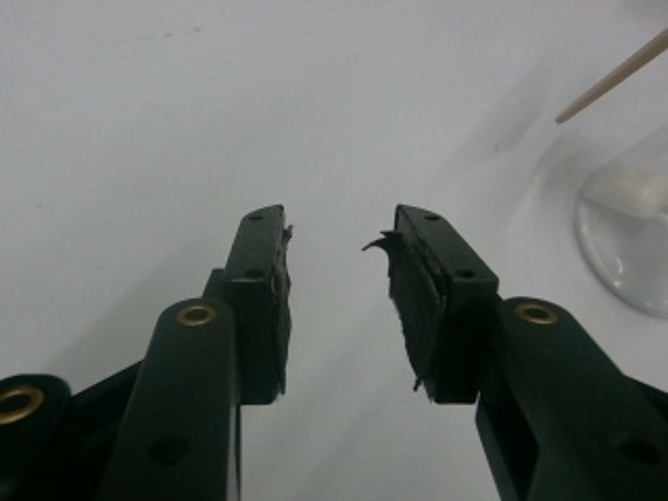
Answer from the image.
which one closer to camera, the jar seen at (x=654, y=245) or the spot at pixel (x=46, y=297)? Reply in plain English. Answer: The spot at pixel (x=46, y=297) is nearer the lens.
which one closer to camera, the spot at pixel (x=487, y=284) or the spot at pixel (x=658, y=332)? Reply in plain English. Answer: The spot at pixel (x=487, y=284) is nearer the lens.
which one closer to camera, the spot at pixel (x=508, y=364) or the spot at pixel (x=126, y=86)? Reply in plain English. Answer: The spot at pixel (x=508, y=364) is nearer the lens.
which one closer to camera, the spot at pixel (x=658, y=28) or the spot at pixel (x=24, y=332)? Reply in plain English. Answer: The spot at pixel (x=24, y=332) is nearer the lens.
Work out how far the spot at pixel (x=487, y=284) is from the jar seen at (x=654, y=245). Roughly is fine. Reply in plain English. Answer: It comes to 20 cm.
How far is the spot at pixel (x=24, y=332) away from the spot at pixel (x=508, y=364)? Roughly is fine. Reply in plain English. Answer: ~15 cm
